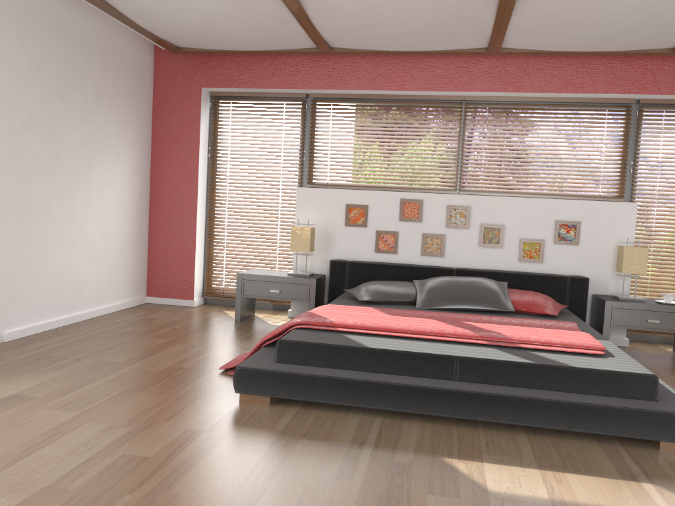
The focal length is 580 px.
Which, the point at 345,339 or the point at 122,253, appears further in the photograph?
the point at 122,253

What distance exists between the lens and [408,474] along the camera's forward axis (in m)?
2.23

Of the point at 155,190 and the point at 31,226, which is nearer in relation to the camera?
the point at 31,226

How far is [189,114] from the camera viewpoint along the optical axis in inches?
220

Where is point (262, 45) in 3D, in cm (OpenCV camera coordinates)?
(-63, -174, 490)

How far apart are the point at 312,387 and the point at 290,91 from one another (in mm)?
3428

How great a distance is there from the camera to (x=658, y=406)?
8.67 feet

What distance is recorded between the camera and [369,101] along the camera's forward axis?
546cm

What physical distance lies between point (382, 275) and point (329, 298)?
1.70 feet

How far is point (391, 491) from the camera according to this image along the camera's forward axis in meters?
2.09

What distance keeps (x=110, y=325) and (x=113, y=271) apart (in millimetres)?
700

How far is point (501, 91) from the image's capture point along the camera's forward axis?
5056mm

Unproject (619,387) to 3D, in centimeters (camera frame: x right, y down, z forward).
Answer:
(132, 63, 274)

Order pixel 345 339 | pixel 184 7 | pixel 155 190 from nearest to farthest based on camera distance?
pixel 345 339 < pixel 184 7 < pixel 155 190

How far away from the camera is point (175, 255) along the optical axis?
5696 millimetres

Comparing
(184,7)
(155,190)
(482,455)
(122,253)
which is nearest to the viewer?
(482,455)

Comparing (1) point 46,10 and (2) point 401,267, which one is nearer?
(1) point 46,10

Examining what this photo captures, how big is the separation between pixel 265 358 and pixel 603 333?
2.79m

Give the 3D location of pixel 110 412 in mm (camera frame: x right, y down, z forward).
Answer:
(-1054, 742, 2713)

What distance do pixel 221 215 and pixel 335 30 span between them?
2254 millimetres

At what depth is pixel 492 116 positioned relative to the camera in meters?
5.25

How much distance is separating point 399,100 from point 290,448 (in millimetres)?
3819

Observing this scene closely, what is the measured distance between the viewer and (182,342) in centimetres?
417
